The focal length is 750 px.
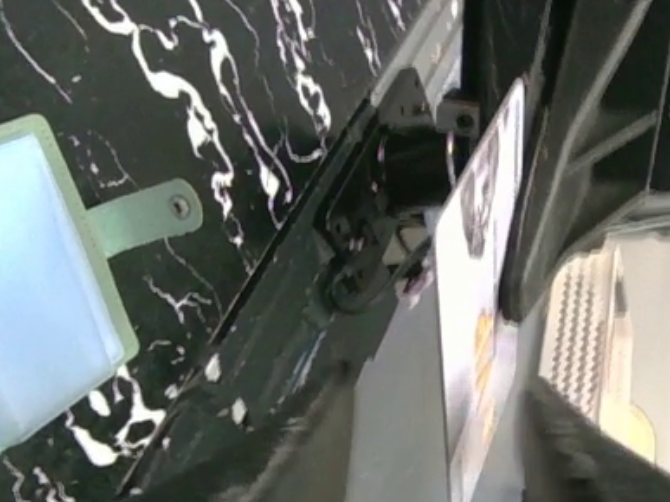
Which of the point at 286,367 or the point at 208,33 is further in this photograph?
the point at 286,367

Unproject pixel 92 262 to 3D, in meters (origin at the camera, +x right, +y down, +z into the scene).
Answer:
(-0.095, 0.005, 0.314)

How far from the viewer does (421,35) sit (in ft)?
2.08

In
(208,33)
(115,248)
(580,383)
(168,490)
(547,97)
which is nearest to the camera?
(168,490)

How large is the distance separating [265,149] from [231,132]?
31mm

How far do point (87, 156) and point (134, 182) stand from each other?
0.03 metres

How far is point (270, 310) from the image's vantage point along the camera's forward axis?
43.2 centimetres

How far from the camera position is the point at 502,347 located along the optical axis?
0.17 m

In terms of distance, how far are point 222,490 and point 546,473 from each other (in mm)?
41

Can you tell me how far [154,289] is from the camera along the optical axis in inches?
13.96

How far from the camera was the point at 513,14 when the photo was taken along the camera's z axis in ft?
0.56

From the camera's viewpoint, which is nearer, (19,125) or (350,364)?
(19,125)

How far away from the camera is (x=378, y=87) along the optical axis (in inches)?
22.28

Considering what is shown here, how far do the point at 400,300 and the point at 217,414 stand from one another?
22.0cm

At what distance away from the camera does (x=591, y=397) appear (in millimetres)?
806

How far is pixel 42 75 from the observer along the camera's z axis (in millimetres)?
311

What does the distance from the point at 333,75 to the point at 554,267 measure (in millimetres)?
356

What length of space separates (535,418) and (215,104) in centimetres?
32.0

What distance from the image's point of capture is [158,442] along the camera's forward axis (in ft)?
1.16

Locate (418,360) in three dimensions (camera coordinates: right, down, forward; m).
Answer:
(0.068, 0.089, 0.598)

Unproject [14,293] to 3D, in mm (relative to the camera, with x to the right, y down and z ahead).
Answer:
(-112, 16, 283)

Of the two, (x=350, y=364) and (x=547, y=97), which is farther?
(x=350, y=364)

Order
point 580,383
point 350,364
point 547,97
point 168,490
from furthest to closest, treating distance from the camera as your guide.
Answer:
point 580,383, point 350,364, point 547,97, point 168,490
